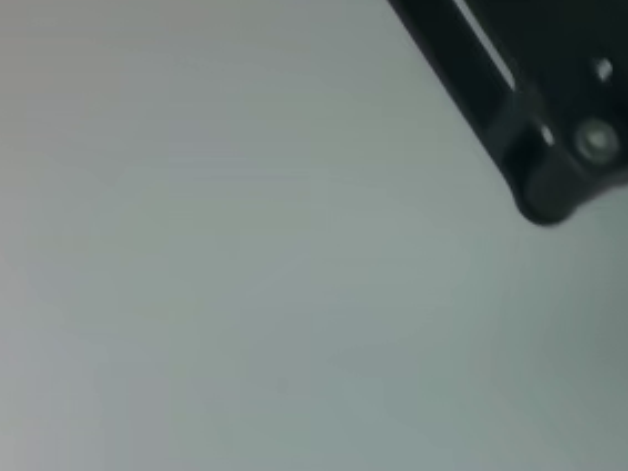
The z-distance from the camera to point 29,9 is 0.30 m.
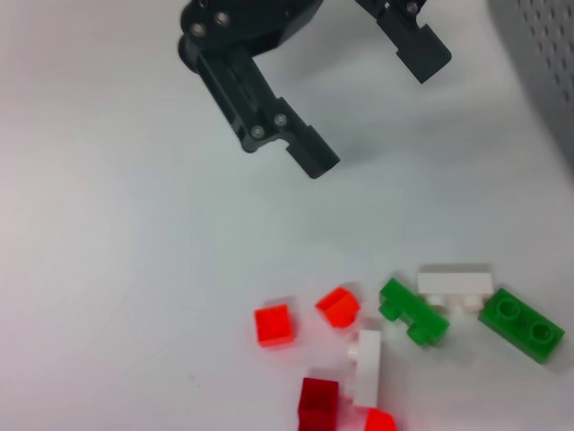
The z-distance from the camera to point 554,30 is 0.24 m.
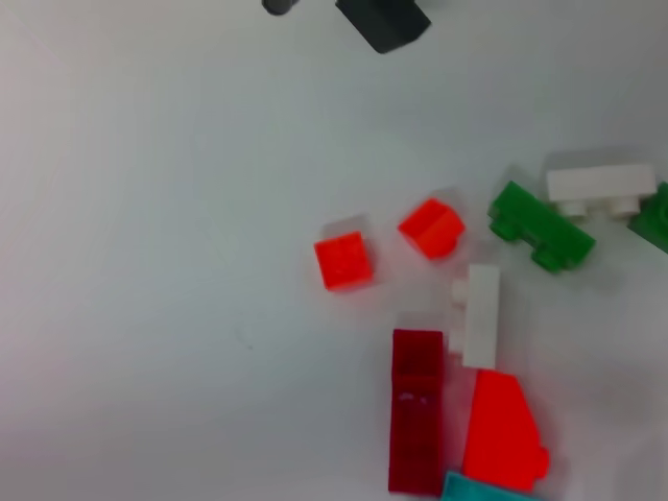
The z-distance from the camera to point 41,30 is 0.24 m.
